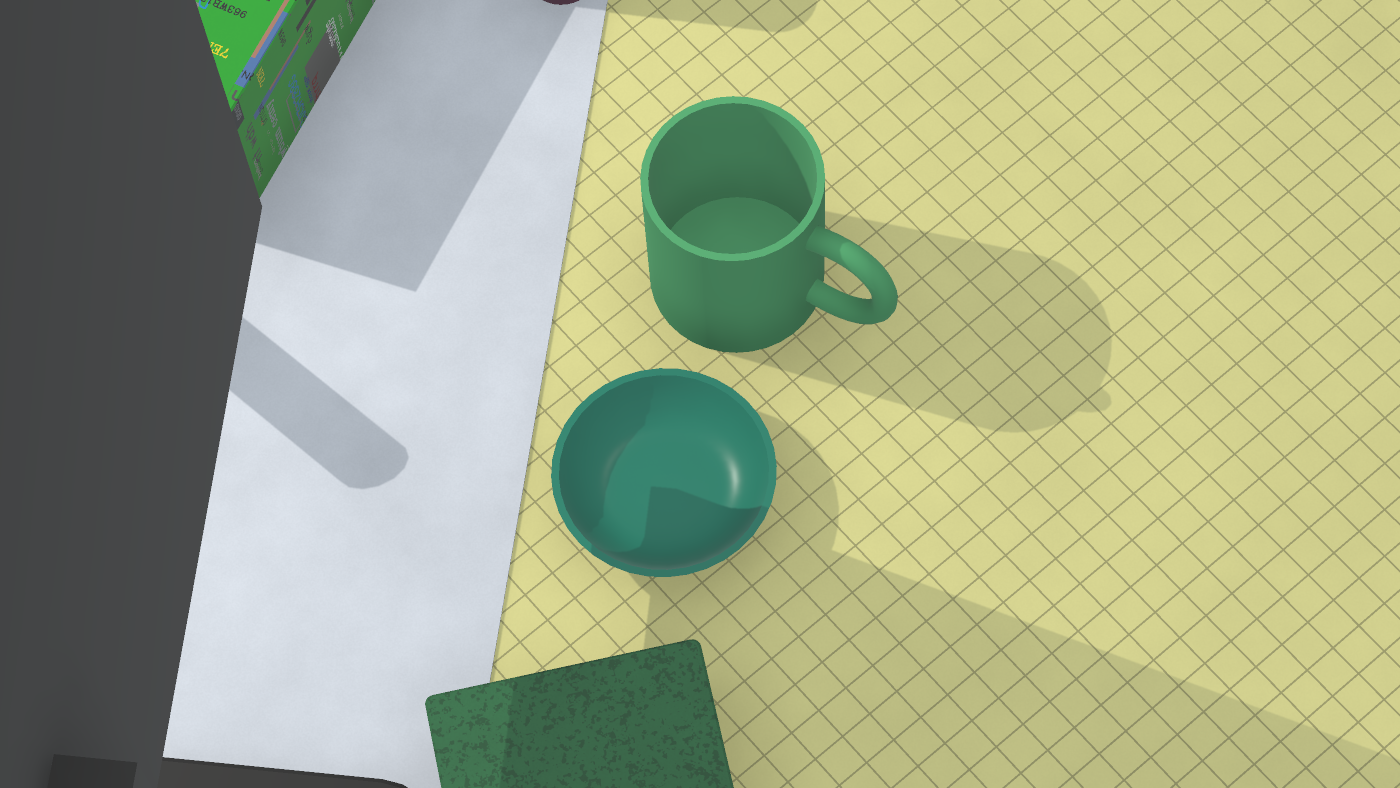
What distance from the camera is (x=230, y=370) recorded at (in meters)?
1.224

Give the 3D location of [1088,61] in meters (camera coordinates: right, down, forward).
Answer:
(0.159, -0.136, 1.418)

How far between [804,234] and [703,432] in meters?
0.098

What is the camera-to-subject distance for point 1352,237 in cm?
138.3

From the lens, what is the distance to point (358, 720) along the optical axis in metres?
1.313

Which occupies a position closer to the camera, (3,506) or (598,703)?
(3,506)

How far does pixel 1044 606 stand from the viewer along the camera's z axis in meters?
1.325

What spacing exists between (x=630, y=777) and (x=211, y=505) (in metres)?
0.210

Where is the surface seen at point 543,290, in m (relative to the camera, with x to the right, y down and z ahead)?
(-0.062, -0.041, 1.383)

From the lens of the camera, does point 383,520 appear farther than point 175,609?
Yes

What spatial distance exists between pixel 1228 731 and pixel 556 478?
272mm

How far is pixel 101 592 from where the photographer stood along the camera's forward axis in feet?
3.491

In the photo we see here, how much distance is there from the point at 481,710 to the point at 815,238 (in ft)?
0.712

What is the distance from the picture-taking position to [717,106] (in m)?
1.322

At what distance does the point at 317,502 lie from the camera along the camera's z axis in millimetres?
1349

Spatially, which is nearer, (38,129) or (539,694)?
(38,129)

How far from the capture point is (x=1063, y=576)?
1.329 m

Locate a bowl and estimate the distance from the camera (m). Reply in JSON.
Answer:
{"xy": [663, 472], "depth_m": 1.347}
